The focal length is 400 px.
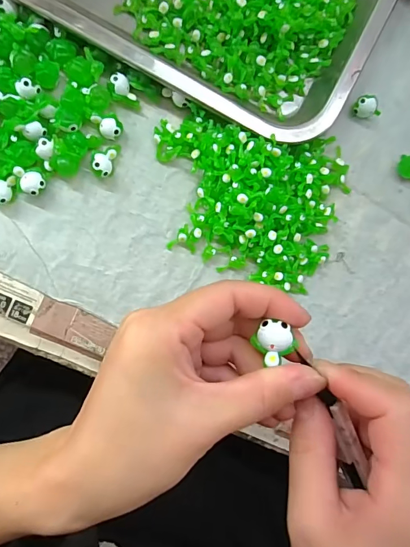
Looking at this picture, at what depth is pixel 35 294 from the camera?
0.897 feet

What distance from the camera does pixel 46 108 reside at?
25.6 centimetres

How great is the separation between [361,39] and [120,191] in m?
0.192

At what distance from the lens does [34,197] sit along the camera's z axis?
271mm

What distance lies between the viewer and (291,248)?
281 mm

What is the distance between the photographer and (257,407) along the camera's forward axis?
0.512 feet

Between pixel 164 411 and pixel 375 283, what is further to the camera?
pixel 375 283

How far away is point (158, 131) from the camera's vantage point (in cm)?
27.4

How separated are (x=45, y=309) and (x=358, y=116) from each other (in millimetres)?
258

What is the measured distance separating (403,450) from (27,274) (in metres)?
0.237

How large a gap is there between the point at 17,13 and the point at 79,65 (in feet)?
0.163

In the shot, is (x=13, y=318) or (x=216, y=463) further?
(x=216, y=463)

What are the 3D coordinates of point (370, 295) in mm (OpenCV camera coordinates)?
(123, 16, 301)

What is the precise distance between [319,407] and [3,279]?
21.5 centimetres

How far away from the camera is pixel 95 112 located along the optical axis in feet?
0.870

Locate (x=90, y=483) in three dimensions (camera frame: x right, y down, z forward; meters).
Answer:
(-0.042, 0.078, 0.150)

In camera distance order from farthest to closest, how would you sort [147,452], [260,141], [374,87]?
[374,87], [260,141], [147,452]

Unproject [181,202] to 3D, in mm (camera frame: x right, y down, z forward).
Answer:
(-16, -49, 282)

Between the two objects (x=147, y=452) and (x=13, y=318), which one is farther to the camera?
(x=13, y=318)

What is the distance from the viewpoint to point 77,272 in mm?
275

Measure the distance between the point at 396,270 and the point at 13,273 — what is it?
0.274 meters

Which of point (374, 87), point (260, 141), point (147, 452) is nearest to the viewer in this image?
point (147, 452)

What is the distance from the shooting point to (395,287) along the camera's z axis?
0.305m
